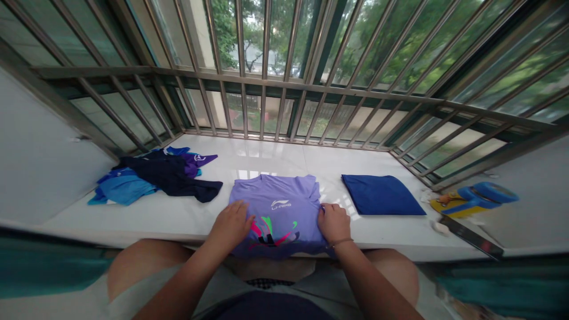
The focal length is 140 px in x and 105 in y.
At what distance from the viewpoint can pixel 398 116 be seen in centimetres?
78.6

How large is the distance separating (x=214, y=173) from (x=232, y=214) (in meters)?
1.061

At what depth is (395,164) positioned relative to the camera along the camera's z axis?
90.7 cm

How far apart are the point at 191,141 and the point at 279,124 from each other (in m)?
0.639

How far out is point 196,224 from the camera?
0.445 metres

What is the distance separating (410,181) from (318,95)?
81.2 cm

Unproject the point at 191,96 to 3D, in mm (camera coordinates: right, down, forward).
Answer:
(-1240, -1091, 1919)

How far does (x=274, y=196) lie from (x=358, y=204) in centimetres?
34.0

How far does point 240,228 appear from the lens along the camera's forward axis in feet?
1.209

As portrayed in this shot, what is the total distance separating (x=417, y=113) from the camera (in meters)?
0.779

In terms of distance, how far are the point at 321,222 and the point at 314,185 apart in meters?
0.199

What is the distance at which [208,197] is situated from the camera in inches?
19.99

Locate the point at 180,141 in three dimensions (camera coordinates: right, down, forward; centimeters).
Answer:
(-69.1, -13.4, 95.5)

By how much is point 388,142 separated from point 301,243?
1.023 m

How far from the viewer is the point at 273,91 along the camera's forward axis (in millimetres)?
695

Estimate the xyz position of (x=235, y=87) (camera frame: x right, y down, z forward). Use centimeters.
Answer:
(-22.8, -46.0, 70.3)

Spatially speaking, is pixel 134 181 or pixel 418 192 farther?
pixel 418 192

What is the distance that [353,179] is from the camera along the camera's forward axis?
0.641 metres

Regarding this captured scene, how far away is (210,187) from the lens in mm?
534
